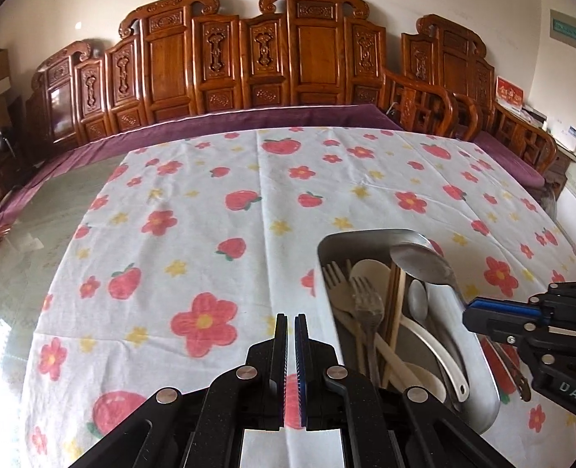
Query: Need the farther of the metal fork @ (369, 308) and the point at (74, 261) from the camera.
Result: point at (74, 261)
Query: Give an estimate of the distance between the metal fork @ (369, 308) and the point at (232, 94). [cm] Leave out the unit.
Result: 115.1
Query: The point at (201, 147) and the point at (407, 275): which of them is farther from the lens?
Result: point at (201, 147)
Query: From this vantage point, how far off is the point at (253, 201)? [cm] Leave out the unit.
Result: 36.8
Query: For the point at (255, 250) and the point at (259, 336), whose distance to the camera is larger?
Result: point at (255, 250)
